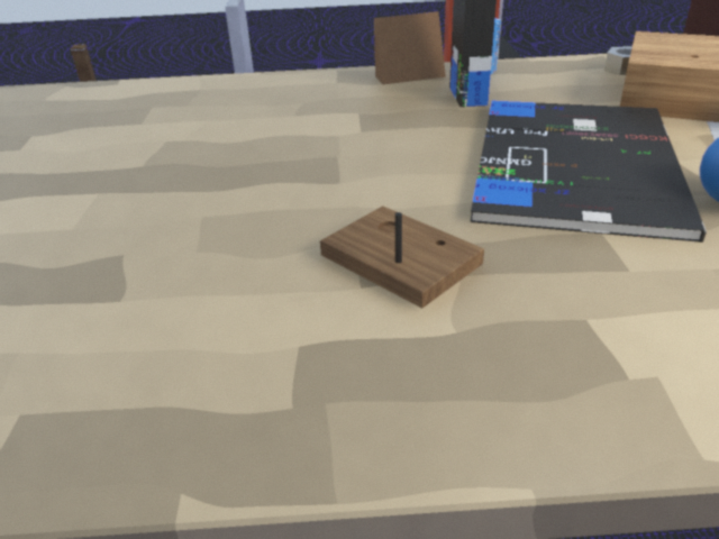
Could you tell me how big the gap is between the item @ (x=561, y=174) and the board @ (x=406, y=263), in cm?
3.8
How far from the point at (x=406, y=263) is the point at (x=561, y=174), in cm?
17.5
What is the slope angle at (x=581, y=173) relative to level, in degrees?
0
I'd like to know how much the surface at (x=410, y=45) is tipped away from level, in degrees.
65
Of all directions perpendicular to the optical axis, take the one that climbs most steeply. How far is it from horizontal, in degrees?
55
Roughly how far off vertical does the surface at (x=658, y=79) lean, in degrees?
0
